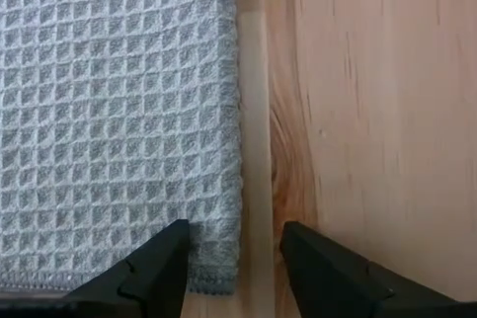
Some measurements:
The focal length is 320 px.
Operator: In the wrist-mounted camera's picture, how far above or below the tool's aim does the pale grey-blue microfiber towel at (x=67, y=128) appear?
Options: up by 0.034 metres | down by 0.034 metres
Robot: up by 0.034 metres
Operator: How much farther forward along the gripper's axis is the pale grey-blue microfiber towel at (x=67, y=128) than the fingertips?
Options: 0.018 metres | 0.060 metres | 0.110 metres | 0.033 metres
Robot: 0.018 metres
Operator: Determine if the pale grey-blue microfiber towel at (x=67, y=128) is positioned left of the end effector.
Options: Yes | No
Robot: Yes
